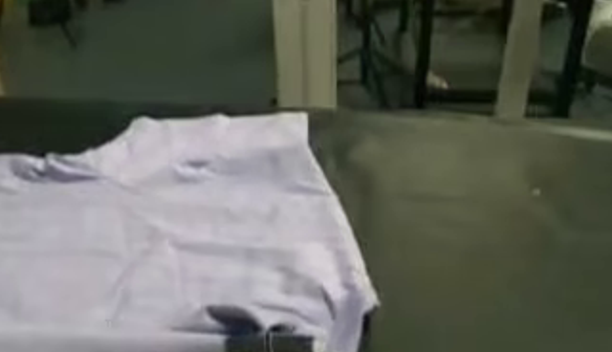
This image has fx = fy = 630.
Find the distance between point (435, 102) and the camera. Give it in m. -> About 2.354 meters
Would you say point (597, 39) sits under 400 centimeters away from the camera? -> Yes
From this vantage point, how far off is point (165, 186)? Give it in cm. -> About 45.1 centimeters
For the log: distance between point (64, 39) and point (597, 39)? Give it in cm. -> About 256.6 centimeters
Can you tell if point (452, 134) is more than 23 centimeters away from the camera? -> Yes
